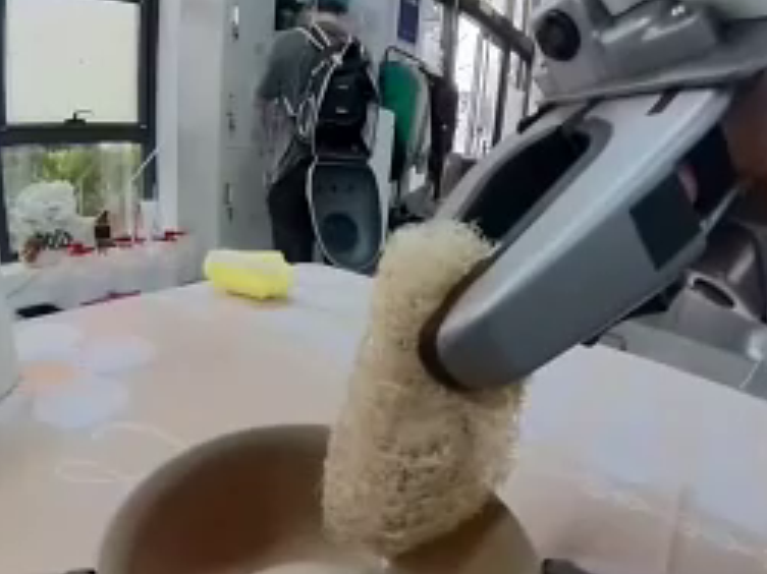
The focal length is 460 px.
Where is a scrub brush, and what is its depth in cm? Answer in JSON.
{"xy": [420, 456], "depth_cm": 12.5}
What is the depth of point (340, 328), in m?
0.403
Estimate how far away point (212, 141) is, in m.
2.165
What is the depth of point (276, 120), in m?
1.941
